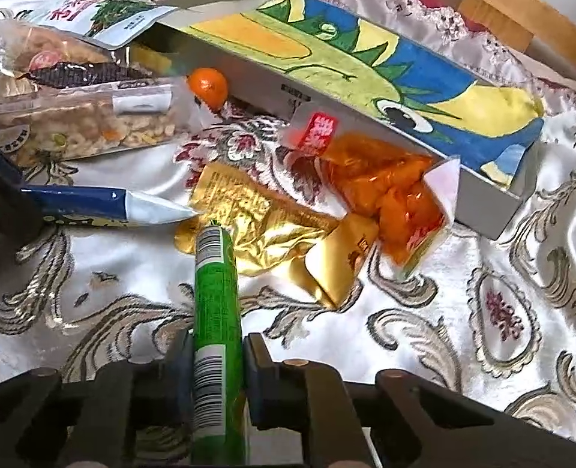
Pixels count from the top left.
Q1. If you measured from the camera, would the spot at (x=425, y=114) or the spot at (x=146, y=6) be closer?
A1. The spot at (x=146, y=6)

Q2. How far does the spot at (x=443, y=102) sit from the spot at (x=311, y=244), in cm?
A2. About 29.2 cm

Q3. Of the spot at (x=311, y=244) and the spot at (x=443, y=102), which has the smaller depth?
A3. The spot at (x=311, y=244)

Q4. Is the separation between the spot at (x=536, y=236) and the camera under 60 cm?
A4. Yes

